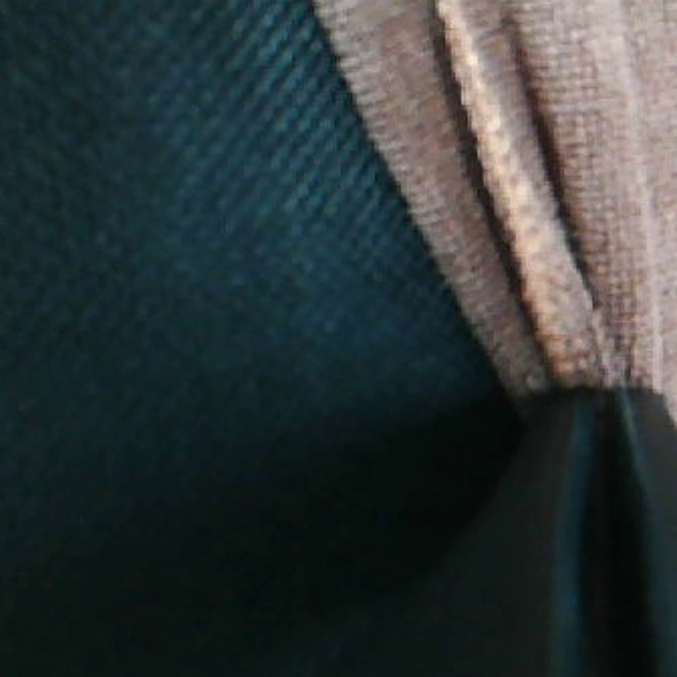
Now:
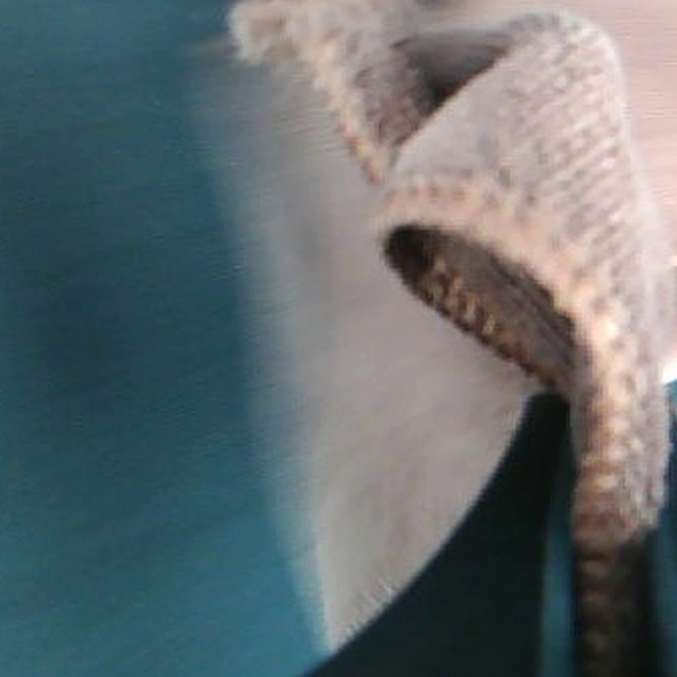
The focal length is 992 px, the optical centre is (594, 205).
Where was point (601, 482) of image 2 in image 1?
moved
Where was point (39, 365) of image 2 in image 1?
out of view
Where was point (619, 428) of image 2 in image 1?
moved
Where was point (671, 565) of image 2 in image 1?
on the gripper
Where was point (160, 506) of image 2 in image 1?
out of view
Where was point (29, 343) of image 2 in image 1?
out of view
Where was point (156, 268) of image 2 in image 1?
out of view
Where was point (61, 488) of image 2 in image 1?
out of view
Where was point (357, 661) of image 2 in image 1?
on the gripper
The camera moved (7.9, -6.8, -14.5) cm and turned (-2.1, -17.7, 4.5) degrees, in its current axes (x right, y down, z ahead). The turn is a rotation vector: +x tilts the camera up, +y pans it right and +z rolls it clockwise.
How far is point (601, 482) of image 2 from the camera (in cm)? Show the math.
In image 1: it moved, so can't triangulate
Estimated depth ≈ 8.9 cm
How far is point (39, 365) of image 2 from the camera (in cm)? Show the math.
In image 1: out of view, so can't triangulate
Estimated depth ≈ 23.0 cm
